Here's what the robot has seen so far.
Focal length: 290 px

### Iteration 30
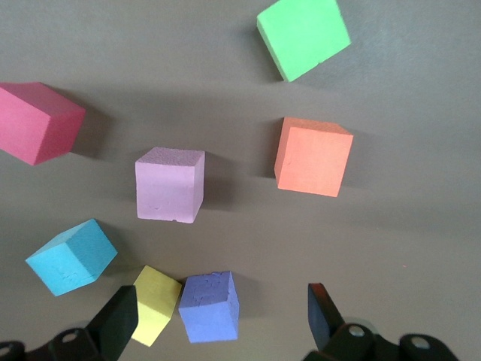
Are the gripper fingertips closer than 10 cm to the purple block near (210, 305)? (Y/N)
N.

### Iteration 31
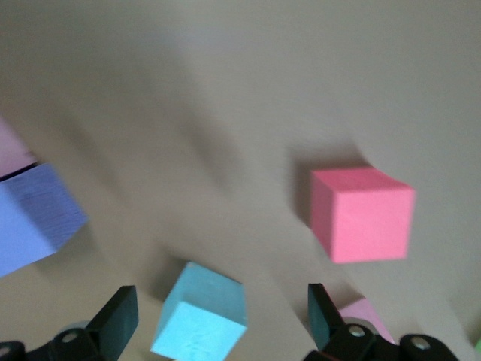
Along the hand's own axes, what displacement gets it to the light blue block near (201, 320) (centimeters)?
Left: 2 cm; down: 6 cm; forward: 7 cm.
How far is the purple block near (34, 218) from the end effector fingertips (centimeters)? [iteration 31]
Approx. 15 cm.

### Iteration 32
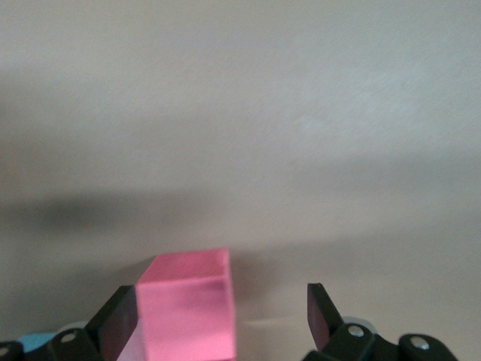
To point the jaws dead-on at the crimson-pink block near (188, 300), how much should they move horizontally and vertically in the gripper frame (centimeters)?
Left: 2 cm; down: 2 cm.
